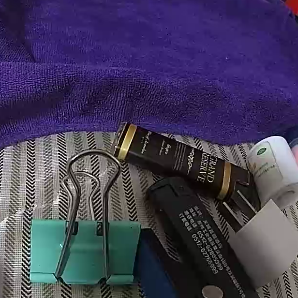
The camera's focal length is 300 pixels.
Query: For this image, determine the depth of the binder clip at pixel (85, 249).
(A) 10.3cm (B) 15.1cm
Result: A
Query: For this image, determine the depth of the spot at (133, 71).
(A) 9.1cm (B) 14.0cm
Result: B
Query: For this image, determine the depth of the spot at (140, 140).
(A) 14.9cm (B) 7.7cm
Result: A
